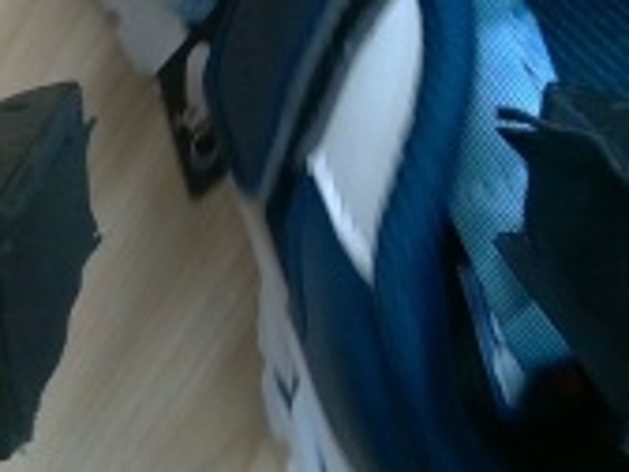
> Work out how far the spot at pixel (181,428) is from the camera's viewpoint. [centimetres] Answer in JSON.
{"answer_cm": 16.3}
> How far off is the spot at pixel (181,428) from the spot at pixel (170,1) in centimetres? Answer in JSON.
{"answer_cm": 8.3}
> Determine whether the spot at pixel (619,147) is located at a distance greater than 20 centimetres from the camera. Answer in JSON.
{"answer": false}
